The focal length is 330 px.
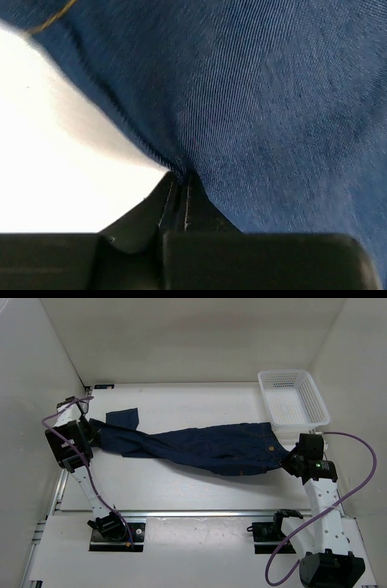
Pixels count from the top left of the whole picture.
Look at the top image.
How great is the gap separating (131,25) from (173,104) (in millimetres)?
33

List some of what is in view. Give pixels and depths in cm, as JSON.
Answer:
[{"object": "trousers", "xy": [291, 91], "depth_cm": 12.4}]

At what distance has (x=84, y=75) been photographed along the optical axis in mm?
116

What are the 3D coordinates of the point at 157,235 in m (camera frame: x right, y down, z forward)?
(-0.009, 0.022, 0.078)

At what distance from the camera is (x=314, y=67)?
11.8 centimetres

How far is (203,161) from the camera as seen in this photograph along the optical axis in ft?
0.46

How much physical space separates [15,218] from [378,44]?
0.21 m

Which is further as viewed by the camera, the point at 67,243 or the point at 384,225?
the point at 384,225

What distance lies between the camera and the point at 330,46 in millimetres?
114

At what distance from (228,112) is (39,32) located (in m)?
0.07

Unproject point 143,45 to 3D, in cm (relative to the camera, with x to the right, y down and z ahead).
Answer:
(-1.7, -3.4, 11.0)

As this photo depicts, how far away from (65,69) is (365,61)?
10.9 centimetres

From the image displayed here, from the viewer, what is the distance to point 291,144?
5.47 inches

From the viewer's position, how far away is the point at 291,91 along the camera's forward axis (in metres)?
0.12

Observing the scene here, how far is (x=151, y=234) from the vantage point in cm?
7.9

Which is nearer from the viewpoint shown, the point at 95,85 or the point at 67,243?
the point at 67,243

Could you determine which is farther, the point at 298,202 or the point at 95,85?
the point at 298,202

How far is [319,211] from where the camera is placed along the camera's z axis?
166 mm
